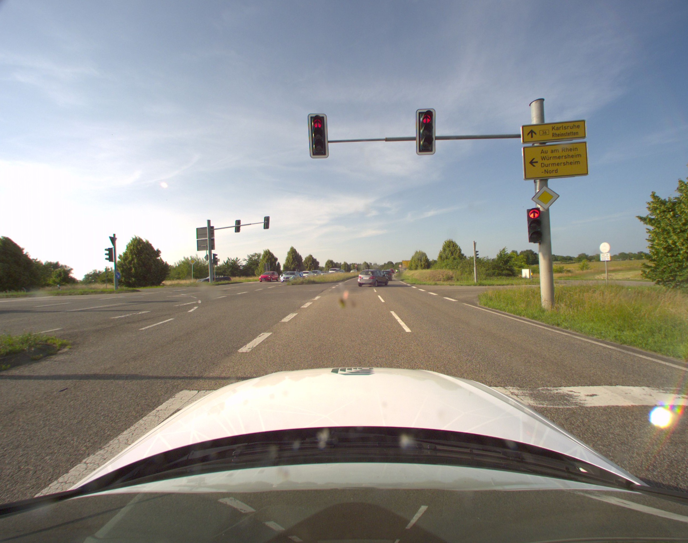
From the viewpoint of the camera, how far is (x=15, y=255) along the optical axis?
3448 cm

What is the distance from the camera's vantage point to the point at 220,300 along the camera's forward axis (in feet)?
46.2

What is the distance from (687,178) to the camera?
1081cm

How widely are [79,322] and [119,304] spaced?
528cm

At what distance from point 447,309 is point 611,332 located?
451 centimetres

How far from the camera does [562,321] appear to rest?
685 centimetres

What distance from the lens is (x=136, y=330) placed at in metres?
6.81

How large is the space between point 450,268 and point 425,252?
30.1 metres

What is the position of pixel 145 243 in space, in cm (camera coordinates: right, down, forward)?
(-3186, -407, 4041)

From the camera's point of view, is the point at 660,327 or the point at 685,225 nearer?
the point at 660,327

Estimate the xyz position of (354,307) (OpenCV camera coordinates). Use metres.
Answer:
(0.24, 1.51, 10.45)

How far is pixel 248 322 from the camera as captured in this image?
7.73 meters

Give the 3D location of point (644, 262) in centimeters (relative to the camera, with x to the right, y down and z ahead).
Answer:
(1383, -34, 1205)

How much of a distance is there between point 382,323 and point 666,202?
14.7m

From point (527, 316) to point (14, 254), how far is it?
2241 inches

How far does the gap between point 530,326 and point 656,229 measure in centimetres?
1049

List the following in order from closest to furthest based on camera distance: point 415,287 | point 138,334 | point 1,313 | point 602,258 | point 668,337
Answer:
point 668,337 < point 138,334 < point 1,313 < point 602,258 < point 415,287

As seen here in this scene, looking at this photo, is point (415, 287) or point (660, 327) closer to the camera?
point (660, 327)

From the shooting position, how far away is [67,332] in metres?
6.73

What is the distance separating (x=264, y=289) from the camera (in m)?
21.5

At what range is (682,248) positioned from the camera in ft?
34.6

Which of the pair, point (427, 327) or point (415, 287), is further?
point (415, 287)

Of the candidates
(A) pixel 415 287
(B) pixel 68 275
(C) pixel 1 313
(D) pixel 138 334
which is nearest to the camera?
(D) pixel 138 334
